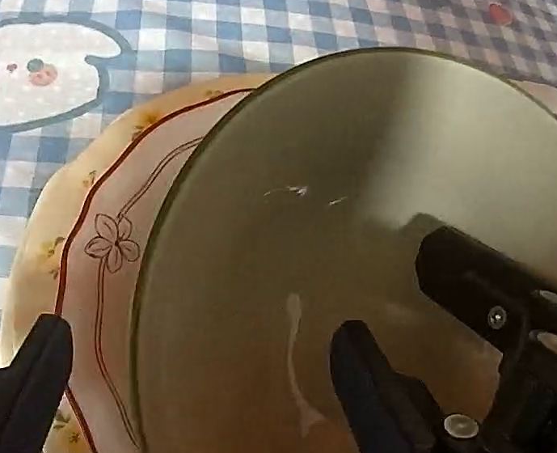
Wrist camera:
Is a cream plate visible? -> yes
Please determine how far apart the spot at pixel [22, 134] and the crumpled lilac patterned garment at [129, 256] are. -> not in the image
How do the spot at pixel [42, 30] and the spot at pixel [124, 297] compare, which is closer to the camera? -> the spot at pixel [124, 297]
